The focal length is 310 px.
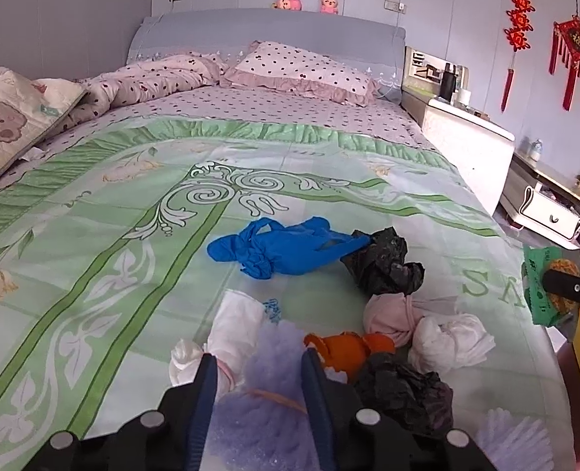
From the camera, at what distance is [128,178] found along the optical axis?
0.461 m

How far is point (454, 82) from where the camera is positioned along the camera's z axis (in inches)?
61.89

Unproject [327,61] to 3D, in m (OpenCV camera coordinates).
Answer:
(0.238, -1.026, 1.577)

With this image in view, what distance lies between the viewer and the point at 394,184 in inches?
20.44

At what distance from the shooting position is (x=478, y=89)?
6.117 ft

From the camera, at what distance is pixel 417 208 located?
0.446 m

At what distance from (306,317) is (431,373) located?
4.54 inches

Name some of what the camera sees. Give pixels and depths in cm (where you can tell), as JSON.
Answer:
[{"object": "green bedspread", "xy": [68, 295], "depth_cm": 23.0}, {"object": "blue glove", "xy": [283, 250], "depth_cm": 28.3}, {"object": "purple foam net", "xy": [268, 394]}, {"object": "pink wad", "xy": [389, 318], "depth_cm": 21.7}]

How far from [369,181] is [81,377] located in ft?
1.619

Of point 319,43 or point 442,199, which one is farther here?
point 319,43

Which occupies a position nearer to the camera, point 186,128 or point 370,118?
point 186,128

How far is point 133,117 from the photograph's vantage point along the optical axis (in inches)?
32.09

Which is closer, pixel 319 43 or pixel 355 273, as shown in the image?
pixel 355 273

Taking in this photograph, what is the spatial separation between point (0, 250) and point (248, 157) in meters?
0.448

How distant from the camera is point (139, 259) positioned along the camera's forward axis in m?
0.289

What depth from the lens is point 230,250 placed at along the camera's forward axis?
11.43 inches

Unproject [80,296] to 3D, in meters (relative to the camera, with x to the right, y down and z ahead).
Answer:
(-0.194, 0.050, 0.232)

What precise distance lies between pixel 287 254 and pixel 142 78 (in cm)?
155.5
